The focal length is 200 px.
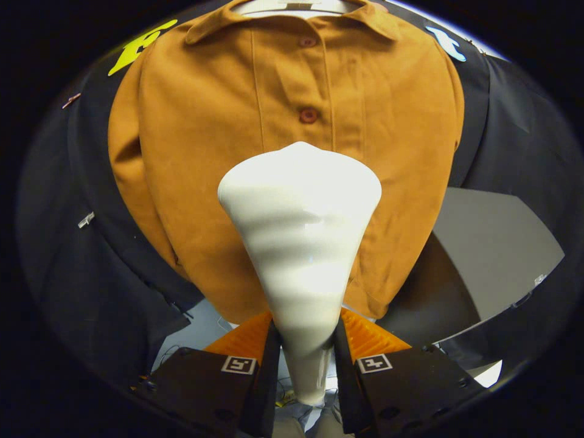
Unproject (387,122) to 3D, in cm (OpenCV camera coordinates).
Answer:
(8.4, -10.2, 14.6)

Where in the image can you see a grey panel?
(491, 255)

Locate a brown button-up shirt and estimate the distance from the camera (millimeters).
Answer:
[205, 140], 149 millimeters

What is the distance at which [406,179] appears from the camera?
0.185 meters

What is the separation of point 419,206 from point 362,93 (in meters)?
0.161

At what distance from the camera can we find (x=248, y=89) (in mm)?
125

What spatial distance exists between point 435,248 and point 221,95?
13.01 inches

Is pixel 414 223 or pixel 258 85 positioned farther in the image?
pixel 414 223

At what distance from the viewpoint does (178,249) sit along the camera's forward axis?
217 millimetres

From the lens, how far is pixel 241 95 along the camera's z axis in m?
0.128

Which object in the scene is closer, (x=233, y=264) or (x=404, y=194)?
(x=404, y=194)

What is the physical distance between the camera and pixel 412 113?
0.450 ft

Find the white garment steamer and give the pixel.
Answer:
[303,243]

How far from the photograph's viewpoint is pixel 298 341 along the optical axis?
0.099 metres

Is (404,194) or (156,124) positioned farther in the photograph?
(404,194)

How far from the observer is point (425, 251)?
0.251 m

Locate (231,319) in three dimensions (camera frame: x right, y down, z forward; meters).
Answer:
(-0.120, 0.217, 0.325)

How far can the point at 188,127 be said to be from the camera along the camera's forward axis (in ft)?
0.457

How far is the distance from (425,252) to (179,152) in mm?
345

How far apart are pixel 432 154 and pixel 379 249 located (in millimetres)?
155
